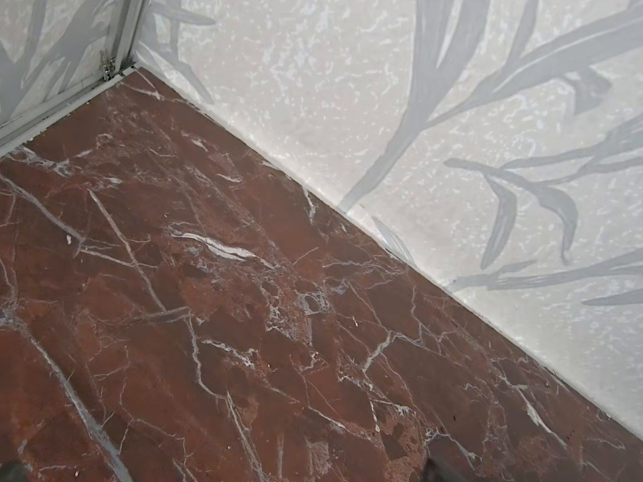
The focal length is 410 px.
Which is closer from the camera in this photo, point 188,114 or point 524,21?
point 524,21

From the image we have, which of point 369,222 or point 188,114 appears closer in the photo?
point 188,114

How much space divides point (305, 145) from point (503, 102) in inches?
9.36

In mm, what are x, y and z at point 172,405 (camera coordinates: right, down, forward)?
(-119, 124, 310)

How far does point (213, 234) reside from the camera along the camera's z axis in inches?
17.34

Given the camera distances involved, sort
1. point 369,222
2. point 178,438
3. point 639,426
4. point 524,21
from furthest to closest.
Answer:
point 639,426, point 369,222, point 524,21, point 178,438

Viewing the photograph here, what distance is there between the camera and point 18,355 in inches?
10.05

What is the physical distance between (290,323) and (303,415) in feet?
0.290

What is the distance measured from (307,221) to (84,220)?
289mm

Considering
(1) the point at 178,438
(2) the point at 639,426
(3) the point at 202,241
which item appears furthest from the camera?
(2) the point at 639,426

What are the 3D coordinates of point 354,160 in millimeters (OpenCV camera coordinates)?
(39, -106, 609)

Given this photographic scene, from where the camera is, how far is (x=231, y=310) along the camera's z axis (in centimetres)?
40.0

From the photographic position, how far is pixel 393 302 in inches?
22.36

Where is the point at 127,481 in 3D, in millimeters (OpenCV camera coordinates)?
(-134, 158, 261)

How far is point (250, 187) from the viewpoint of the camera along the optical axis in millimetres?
524

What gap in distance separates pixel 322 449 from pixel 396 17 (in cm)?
43.9

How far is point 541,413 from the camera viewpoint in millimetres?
621

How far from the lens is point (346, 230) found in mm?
597

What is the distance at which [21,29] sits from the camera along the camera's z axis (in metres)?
0.358

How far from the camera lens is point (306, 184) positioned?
0.635m

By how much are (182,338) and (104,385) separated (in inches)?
3.10

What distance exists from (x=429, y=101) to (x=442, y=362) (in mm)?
300

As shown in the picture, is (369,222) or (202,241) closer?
(202,241)
